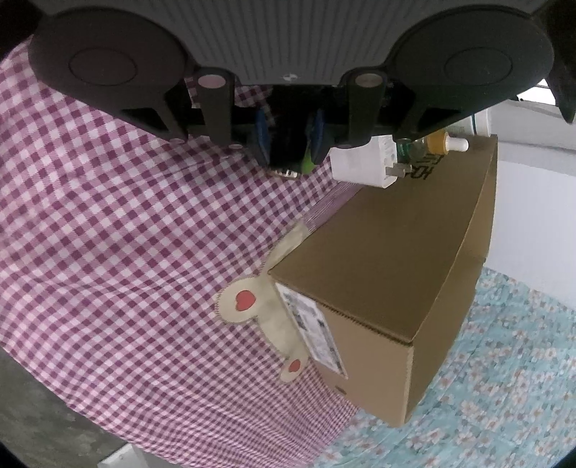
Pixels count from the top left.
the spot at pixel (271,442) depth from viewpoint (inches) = 9.6
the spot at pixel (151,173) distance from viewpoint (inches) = 4.8
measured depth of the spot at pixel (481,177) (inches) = 7.5
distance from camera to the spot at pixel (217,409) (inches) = 7.2
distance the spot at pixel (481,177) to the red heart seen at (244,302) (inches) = 8.7
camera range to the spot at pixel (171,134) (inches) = 3.3
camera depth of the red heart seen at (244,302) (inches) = 7.1
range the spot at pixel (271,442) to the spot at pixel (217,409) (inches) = 5.0
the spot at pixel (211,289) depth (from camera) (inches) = 6.3
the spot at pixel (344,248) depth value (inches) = 7.2
